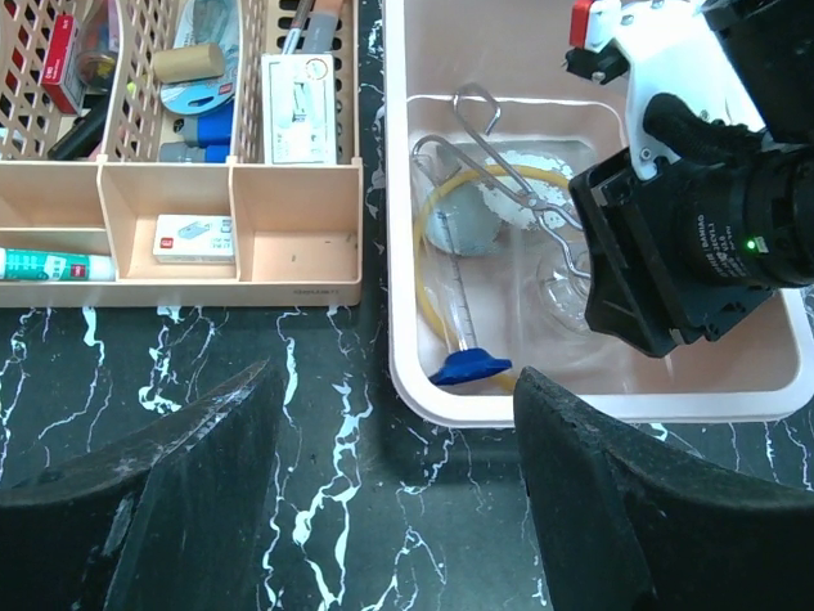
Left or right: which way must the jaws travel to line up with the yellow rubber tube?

right

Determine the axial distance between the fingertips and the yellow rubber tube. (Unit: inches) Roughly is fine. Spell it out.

eleven inches

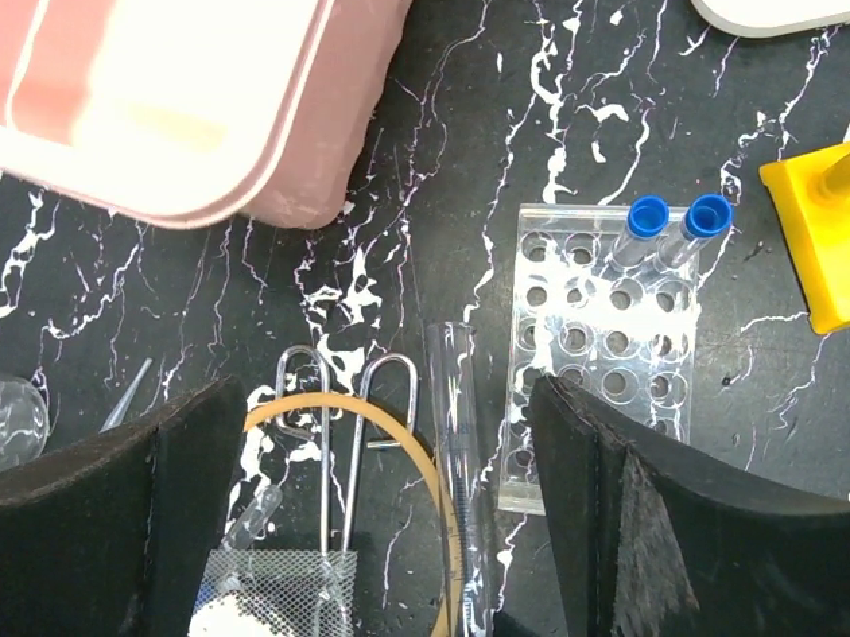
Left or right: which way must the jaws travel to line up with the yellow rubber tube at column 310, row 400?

left

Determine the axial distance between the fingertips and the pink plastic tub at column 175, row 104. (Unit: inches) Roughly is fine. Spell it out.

nine inches

